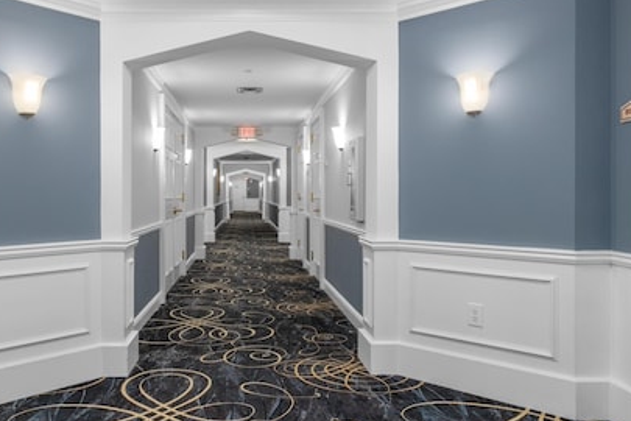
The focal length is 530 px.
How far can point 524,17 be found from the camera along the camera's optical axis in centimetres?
353

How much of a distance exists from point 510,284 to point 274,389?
1.71 metres

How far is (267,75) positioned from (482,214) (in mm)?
3445

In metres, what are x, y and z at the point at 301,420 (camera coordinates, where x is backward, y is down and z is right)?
(-3.19, 1.25, -0.09)

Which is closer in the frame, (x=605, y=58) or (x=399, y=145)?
(x=605, y=58)

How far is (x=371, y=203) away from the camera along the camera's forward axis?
4.19 metres

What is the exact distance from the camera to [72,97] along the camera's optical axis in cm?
355

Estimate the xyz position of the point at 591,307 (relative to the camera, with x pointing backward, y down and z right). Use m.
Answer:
(-3.45, 0.59, 1.65)

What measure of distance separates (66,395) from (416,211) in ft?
9.08

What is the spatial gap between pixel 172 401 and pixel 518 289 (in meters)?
2.36

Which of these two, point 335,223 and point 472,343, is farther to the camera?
point 335,223

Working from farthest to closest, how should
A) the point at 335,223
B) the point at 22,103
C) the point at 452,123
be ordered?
the point at 335,223, the point at 452,123, the point at 22,103

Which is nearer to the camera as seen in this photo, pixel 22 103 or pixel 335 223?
pixel 22 103

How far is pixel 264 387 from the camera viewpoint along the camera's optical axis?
3.68m

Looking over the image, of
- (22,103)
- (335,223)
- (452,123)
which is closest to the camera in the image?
(22,103)

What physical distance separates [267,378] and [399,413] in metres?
1.01

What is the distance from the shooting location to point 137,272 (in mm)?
4770

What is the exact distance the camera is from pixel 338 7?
396 cm

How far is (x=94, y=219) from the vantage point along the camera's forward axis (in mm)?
3698

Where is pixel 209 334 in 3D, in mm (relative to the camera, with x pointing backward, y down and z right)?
(-4970, 1181, -1021)

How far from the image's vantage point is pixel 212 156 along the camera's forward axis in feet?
52.1

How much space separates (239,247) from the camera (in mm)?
12599

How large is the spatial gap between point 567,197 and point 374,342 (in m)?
1.65
